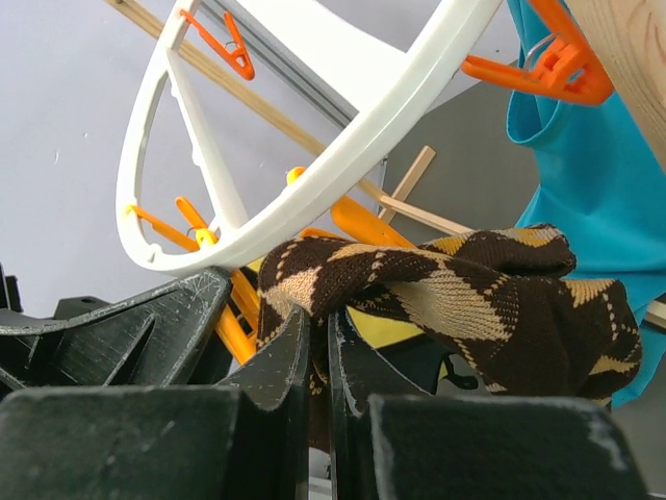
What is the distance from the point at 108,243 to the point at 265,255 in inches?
20.08

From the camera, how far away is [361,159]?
0.435 feet

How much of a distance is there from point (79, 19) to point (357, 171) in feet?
2.20

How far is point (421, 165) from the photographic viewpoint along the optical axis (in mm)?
804

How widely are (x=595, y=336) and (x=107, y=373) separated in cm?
19.6

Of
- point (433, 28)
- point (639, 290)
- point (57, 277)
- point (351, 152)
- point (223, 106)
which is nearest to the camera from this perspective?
point (433, 28)

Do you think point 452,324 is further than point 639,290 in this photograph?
No

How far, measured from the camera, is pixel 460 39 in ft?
0.36

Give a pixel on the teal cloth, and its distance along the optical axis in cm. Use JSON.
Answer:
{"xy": [583, 177], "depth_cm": 37.2}

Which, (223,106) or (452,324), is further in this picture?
(223,106)

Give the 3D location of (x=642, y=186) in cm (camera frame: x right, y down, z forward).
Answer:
(25.7, -5.5, 33.4)

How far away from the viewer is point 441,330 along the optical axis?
0.453 ft

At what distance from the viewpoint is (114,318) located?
0.18 m

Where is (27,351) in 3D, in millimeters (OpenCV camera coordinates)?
(-135, 43, 178)

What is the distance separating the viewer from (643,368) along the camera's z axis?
0.38 meters

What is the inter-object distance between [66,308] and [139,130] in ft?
0.46

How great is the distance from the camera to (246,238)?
162 millimetres

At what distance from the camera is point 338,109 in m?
0.93
